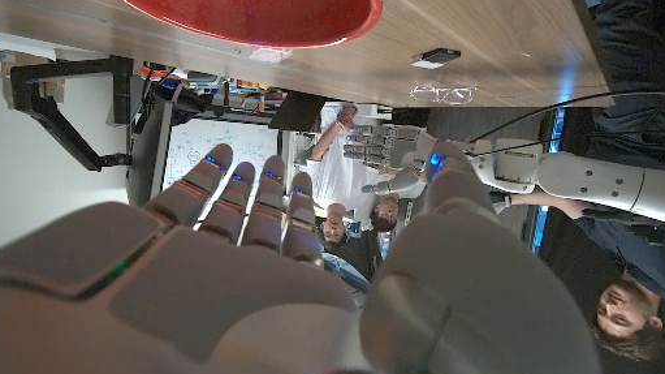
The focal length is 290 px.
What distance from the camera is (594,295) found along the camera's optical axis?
1991mm

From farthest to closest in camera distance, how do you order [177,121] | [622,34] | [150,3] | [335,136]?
1. [335,136]
2. [177,121]
3. [622,34]
4. [150,3]

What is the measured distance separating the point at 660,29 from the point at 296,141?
2346 millimetres

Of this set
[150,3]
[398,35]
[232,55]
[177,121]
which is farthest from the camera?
[177,121]

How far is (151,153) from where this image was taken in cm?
76.6

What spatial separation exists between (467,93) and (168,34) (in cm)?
64.4

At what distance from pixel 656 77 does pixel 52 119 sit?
1.93m

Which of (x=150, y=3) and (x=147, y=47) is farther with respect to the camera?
(x=147, y=47)

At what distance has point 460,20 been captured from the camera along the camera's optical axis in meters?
0.31

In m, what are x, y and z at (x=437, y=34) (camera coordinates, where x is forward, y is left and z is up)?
(0.354, -0.128, 0.173)

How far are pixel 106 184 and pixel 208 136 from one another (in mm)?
825

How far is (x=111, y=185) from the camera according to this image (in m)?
2.12

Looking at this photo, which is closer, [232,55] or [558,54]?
[558,54]

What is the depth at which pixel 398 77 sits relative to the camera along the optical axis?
24.18 inches

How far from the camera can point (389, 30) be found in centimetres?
35.1

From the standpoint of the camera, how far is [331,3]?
20.5 cm

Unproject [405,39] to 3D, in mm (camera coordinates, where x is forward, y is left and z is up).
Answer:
(381, -95, 180)

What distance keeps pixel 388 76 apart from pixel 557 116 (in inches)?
76.32

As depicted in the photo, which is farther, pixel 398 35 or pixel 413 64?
pixel 413 64

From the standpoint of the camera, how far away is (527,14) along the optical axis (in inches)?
11.33

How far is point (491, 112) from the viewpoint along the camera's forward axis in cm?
215.7

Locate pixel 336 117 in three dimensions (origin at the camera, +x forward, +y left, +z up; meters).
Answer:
(2.159, -0.024, 0.483)

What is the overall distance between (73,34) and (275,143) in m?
2.18
